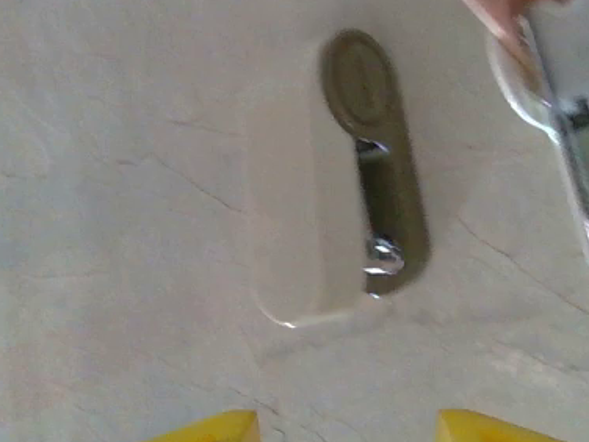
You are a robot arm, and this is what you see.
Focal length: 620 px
| the spot at 184,215 vs the spot at 334,71 farther | The spot at 184,215 |
| the spot at 334,71 → the spot at 523,278 length | 6.4 centimeters |
| the spot at 75,356 camera distance | 31.6 centimeters |
| deeper object, the spot at 522,271 vs the spot at 30,71 | The spot at 30,71 |
| 3D dist the spot at 284,301 to the spot at 75,356 | 21.5 centimeters |
| the spot at 522,271 to the spot at 30,71 dist | 23.8 centimeters |
| the spot at 284,301 z-depth | 13.5 centimeters |
| the spot at 523,278 depth (from camera) | 13.9 centimeters |
